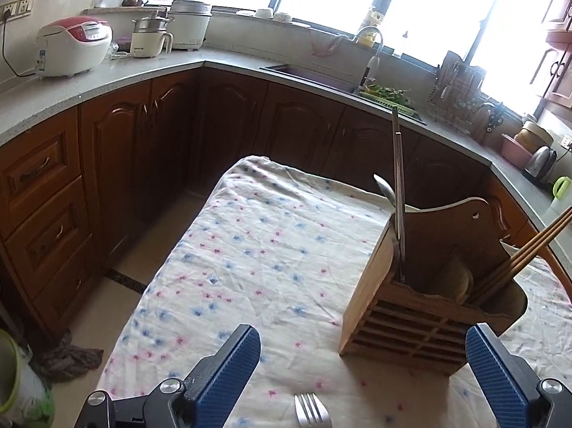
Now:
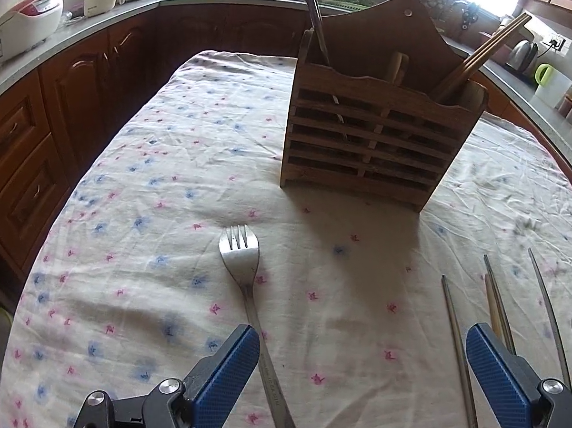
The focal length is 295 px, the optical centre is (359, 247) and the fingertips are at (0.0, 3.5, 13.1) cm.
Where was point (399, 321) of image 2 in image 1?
out of view
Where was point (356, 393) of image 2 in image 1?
out of view
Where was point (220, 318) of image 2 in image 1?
out of view
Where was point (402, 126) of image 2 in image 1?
[453, 329]
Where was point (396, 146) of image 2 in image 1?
[445, 340]
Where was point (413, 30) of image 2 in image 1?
[476, 230]
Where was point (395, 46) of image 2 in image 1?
[456, 242]
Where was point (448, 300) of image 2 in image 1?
out of view
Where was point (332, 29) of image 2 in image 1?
[408, 230]
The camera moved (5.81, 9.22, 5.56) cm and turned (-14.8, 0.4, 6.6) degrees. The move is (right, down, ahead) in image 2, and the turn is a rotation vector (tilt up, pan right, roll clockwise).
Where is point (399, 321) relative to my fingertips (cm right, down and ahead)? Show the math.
Same point in image 1: out of view, so can't triangulate
Depth by eye ≈ 20.7 cm
Right of the camera ≈ 2.8 cm
Down from the camera ≈ 5.4 cm
From the fingertips = (right, down, depth) - fingertips = (2.8, 5.4, 20.7) - (0.0, 3.5, 13.1) = (2.8, 1.9, 7.6) cm
Between the fingers? no
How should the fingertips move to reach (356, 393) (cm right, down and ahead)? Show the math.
Same point in image 1: out of view, so can't triangulate
Depth by eye ≈ 16.6 cm
Right of the camera ≈ -0.2 cm
Down from the camera ≈ 9.1 cm
From the fingertips = (right, down, depth) - fingertips = (-0.2, 9.1, 16.6) - (0.0, 3.5, 13.1) = (-0.2, 5.6, 3.5) cm
Between the fingers? no
